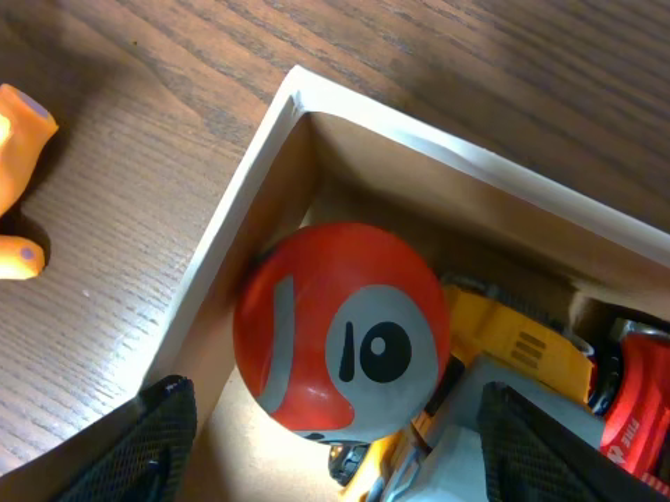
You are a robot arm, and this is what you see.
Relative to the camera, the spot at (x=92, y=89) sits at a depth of 19 cm.
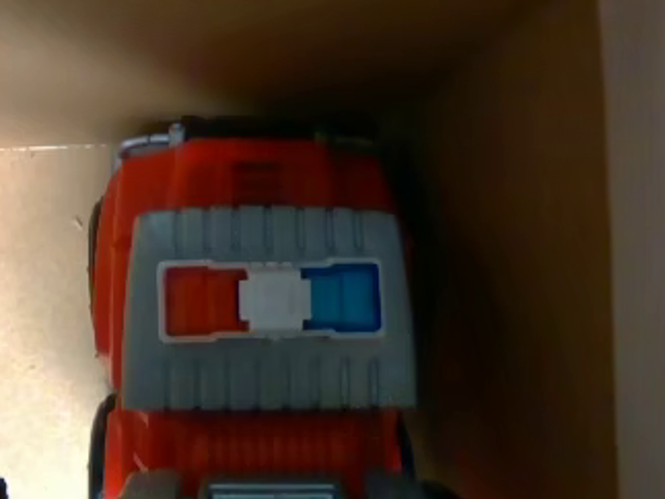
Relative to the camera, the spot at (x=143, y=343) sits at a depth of 8 cm.
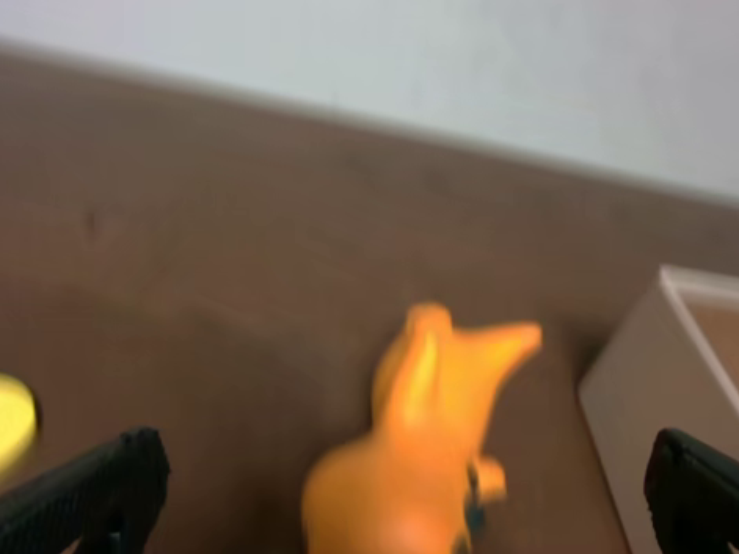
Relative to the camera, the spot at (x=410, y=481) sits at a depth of 18 cm.
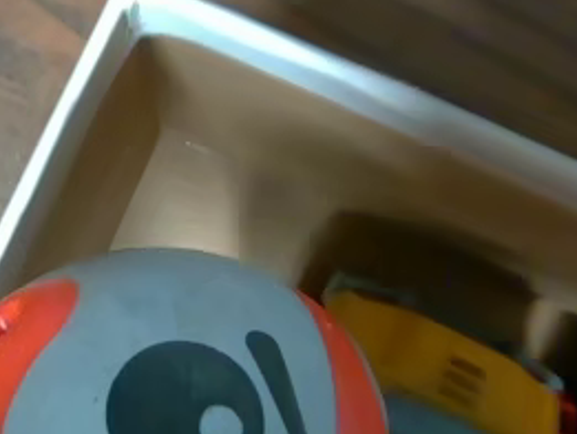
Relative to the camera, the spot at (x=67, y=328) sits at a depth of 6 cm.
